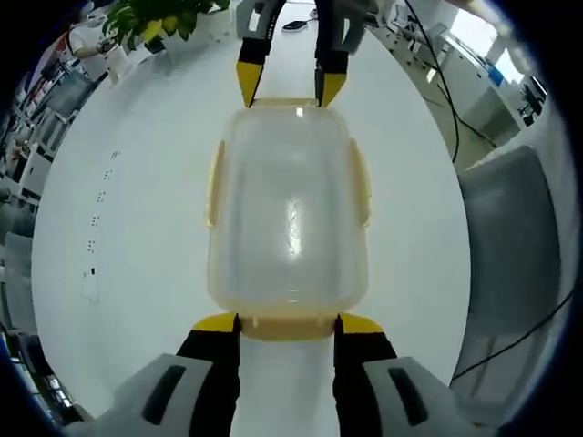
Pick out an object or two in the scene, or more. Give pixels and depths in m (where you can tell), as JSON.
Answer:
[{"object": "grey chair", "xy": [515, 228]}, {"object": "green plant", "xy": [155, 14]}, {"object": "black cable", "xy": [533, 329]}, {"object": "white round worktop", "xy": [127, 228], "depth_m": 0.201}]

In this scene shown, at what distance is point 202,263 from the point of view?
0.19 m

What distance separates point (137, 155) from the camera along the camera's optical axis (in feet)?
0.76

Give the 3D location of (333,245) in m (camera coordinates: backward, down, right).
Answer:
(-0.163, 0.017, 0.039)

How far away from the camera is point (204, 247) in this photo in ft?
0.65

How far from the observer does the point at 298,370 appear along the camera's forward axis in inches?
6.46

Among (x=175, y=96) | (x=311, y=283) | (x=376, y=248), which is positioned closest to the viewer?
(x=311, y=283)

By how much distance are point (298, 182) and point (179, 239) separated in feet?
0.49

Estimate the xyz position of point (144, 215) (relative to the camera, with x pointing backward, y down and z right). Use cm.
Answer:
(-20.6, -1.4, -19.3)

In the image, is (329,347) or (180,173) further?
(180,173)

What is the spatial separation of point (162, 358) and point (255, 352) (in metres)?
0.15

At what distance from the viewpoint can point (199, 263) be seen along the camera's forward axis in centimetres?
19.3

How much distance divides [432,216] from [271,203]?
21.3cm

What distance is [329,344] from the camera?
173 mm

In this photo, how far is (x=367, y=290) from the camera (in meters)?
0.19

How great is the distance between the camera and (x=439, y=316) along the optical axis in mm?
175

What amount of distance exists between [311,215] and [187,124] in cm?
24.5

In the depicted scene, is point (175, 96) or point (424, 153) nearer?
point (424, 153)
